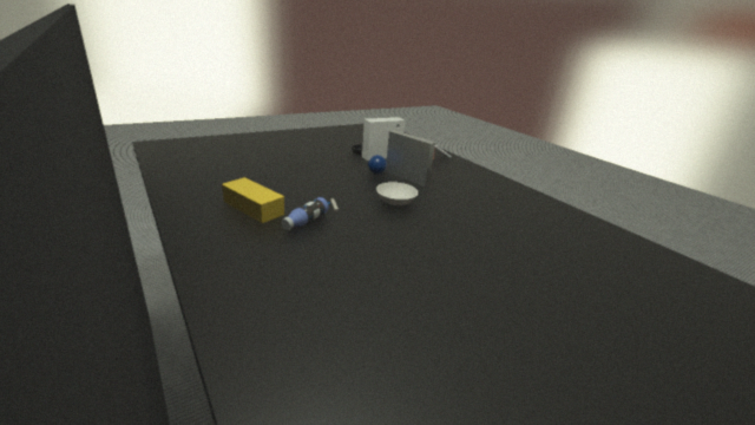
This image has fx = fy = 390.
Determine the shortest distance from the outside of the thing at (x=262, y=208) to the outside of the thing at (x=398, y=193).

around 28 cm

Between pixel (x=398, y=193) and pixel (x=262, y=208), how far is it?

around 44 cm

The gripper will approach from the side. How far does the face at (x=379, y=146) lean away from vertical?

around 0°

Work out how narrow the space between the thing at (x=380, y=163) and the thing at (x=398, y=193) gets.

around 15 cm

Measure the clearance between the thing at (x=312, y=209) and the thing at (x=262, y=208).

around 5 cm

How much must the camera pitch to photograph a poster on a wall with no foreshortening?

around 27°

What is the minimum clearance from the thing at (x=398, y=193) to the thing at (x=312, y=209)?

around 17 cm

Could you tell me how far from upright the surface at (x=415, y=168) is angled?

around 0°

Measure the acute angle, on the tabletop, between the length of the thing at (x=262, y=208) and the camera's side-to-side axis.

around 38°

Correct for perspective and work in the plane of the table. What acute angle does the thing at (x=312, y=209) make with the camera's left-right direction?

around 59°

